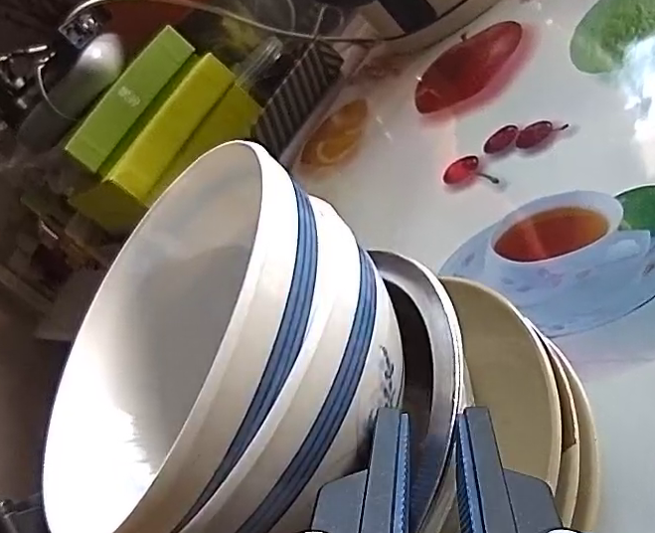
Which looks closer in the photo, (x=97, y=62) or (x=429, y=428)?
(x=429, y=428)

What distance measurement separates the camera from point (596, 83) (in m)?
0.258

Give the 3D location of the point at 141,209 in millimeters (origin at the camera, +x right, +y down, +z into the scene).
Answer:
(-164, -49, 519)

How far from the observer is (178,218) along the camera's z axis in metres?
0.182

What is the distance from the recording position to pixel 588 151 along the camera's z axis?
234mm

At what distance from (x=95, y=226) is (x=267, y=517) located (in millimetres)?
729

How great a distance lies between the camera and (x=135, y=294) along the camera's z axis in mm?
193

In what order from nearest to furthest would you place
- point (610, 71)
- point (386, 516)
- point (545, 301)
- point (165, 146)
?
point (386, 516) → point (545, 301) → point (610, 71) → point (165, 146)

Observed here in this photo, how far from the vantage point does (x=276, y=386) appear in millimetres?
107

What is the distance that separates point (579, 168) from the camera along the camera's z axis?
233 millimetres

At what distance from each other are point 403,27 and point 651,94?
23.9 centimetres

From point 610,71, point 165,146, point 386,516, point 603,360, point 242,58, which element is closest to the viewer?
point 386,516

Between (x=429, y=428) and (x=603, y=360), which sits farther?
(x=603, y=360)

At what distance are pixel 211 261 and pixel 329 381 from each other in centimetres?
7.9

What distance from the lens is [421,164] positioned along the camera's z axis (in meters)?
0.327

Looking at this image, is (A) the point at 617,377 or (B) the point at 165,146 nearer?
(A) the point at 617,377

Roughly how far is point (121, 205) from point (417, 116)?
31.3cm

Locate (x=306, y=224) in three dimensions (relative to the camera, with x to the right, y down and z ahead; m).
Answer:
(-0.004, -0.009, 0.128)

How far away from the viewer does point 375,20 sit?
1.466ft

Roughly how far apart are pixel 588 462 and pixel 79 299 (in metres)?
0.814

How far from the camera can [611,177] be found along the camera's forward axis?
0.707 feet

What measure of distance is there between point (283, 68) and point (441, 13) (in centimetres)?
20.4

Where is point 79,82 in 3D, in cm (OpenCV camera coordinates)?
(-23.8, -17.0, 52.3)
